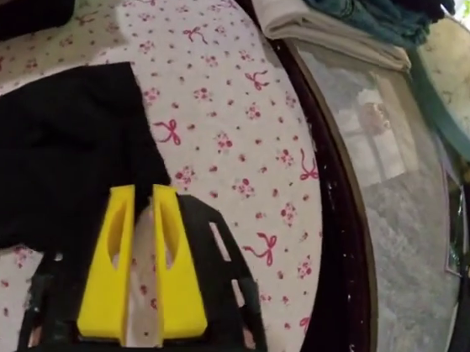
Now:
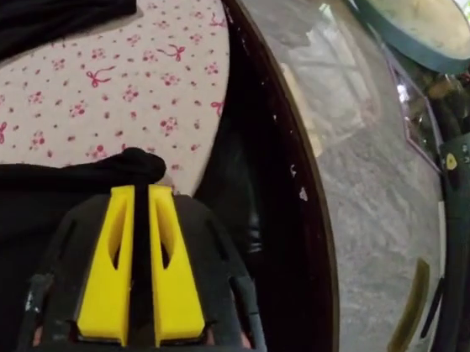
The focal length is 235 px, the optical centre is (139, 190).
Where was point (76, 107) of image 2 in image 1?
hidden
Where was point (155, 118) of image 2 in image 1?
hidden
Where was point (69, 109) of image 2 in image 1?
out of view
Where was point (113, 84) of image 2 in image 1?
hidden
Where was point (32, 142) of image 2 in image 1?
out of view
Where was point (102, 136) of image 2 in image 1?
out of view
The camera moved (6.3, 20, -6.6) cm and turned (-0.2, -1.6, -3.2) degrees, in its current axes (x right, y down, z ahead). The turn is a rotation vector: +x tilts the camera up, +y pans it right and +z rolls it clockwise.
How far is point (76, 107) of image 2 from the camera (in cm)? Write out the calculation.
In image 1: hidden, so can't triangulate
Depth ≈ 21.5 cm
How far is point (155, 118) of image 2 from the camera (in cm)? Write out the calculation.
In image 1: hidden, so can't triangulate
Depth ≈ 21.0 cm
